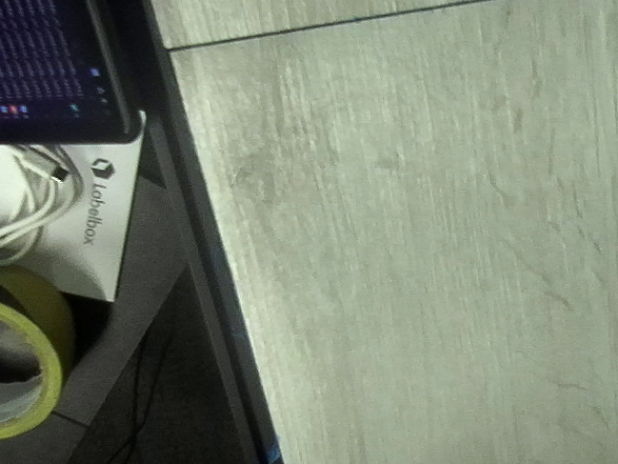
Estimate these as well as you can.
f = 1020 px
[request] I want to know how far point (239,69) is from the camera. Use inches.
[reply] The range from the camera to point (239,69) is 19.8 inches.
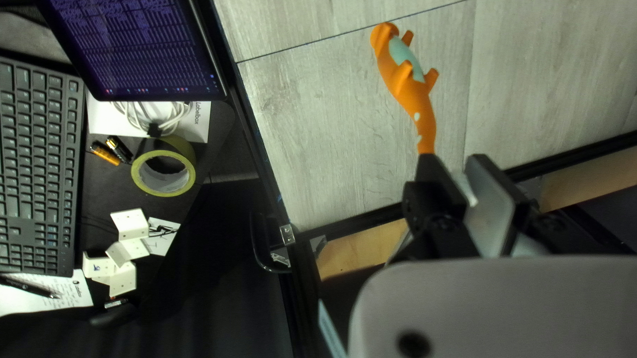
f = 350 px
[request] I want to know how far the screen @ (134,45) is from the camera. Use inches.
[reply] The range from the camera to the screen @ (134,45) is 16.5 inches.
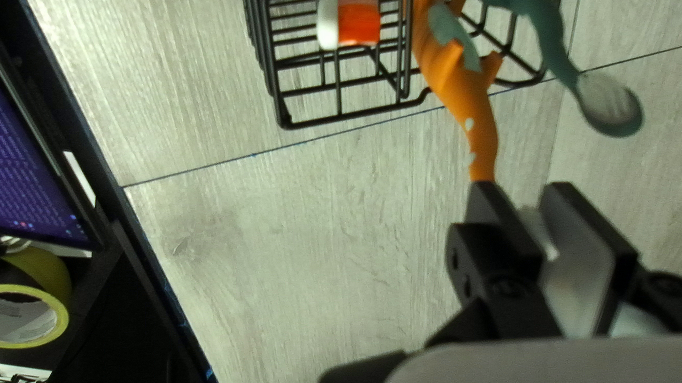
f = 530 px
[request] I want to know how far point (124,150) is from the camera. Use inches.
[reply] The range from the camera to point (124,150) is 12.8 inches.
